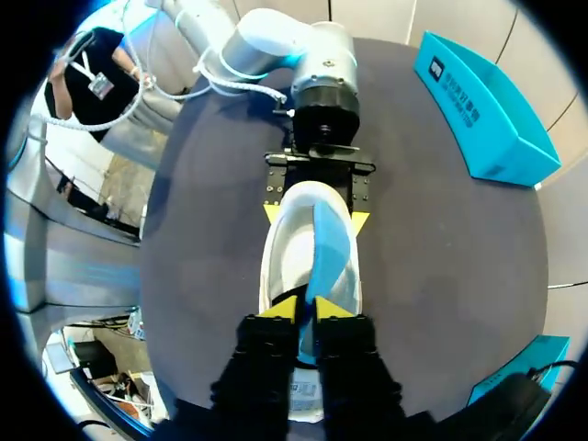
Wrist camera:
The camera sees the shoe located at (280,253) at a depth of 17.2 cm.
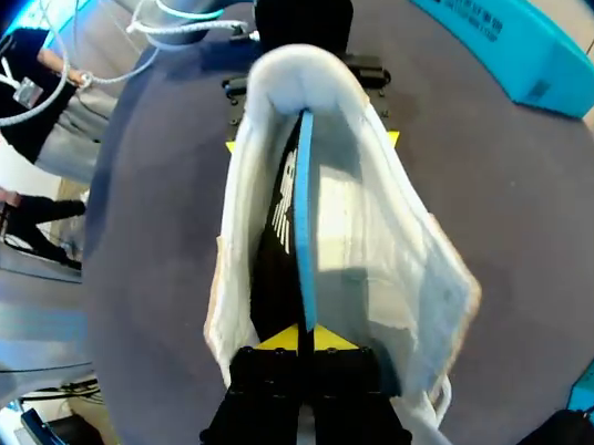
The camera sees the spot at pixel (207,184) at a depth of 21.2 cm.
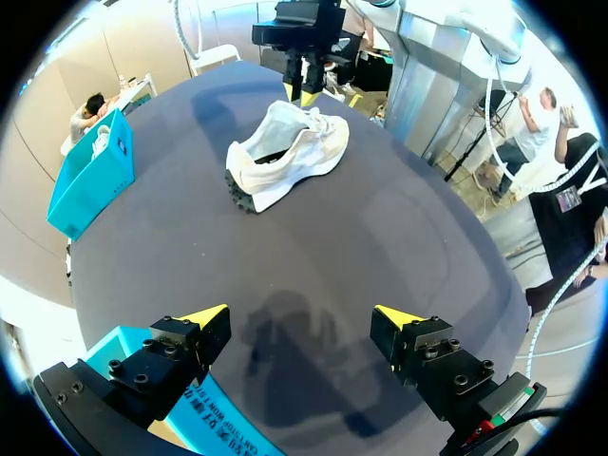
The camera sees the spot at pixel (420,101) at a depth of 52.2 cm.
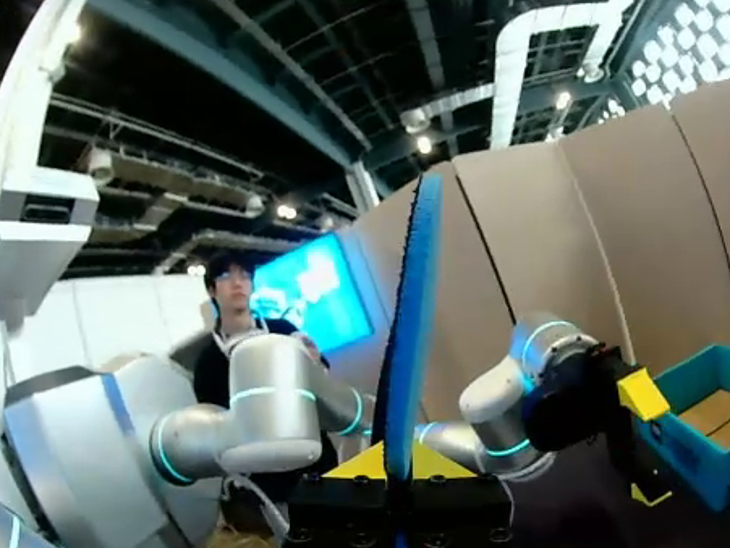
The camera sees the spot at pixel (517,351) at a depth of 43.7 cm.
